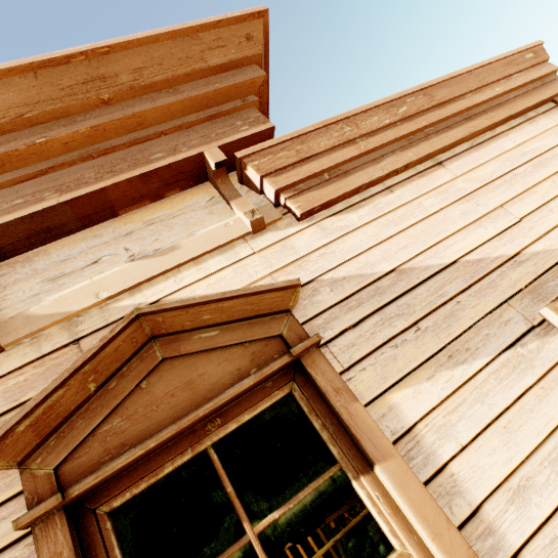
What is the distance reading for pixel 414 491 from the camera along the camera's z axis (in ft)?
3.88

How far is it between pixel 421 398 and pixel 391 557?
0.59m

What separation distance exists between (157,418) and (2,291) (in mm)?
1088

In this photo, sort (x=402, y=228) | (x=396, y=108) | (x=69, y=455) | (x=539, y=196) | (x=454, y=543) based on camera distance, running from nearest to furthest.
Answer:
1. (x=454, y=543)
2. (x=69, y=455)
3. (x=402, y=228)
4. (x=539, y=196)
5. (x=396, y=108)

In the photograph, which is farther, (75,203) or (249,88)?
(249,88)

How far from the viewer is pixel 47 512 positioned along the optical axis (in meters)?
1.10

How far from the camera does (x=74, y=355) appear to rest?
57.7 inches

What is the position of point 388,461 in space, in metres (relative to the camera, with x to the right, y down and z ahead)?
(0.42, 0.70, 1.24)

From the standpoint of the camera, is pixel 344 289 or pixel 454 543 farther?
pixel 344 289

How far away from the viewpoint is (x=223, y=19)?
2.15 m

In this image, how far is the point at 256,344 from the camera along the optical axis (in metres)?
1.51

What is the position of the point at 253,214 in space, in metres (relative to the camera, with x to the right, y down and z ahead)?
(-0.15, -0.36, 1.88)

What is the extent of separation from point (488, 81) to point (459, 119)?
1.80ft

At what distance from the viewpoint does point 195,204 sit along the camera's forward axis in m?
2.03

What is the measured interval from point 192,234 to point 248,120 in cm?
88

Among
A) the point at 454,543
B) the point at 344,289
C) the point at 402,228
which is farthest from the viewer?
the point at 402,228

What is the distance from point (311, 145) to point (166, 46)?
107 centimetres

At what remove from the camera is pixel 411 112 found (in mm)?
2397

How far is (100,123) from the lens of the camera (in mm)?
1855

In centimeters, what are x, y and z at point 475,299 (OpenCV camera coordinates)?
(101, 11, 170)

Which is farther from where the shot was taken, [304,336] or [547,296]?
[547,296]

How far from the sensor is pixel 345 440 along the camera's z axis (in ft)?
4.40

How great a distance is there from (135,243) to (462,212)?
1.96m
